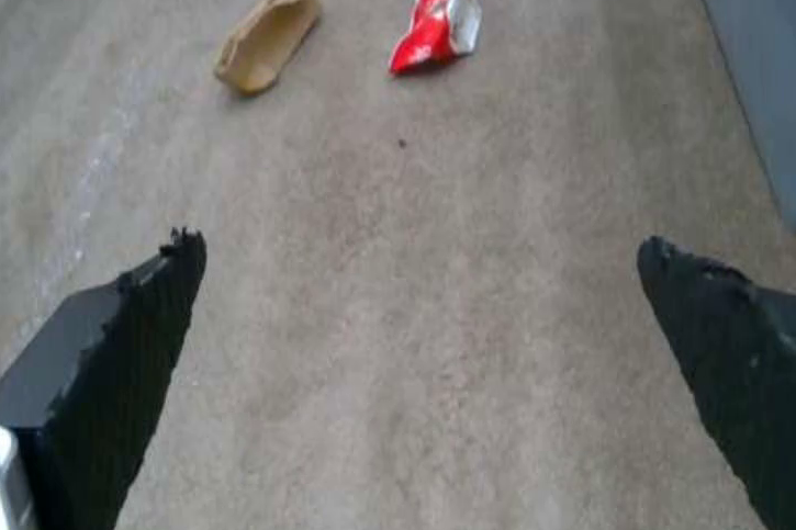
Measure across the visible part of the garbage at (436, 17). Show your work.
Physical size ≈ 8.5 cm
Endpoints: (414, 9), (477, 33)
Apparent size = √((477 − 414)² + (33 − 9)²) = 67 px
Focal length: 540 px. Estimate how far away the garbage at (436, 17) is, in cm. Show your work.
Depth = focal length × physical size ÷ apparent size = 540 × 8.5 ÷ 67 = 68.5 cm
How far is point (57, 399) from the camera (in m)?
0.072
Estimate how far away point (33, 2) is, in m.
0.922
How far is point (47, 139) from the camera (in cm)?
70.3
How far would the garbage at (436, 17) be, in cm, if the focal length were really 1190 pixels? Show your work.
Depth = focal length × physical size ÷ apparent size = 1190 × 8.5 ÷ 67 = 151.0 cm
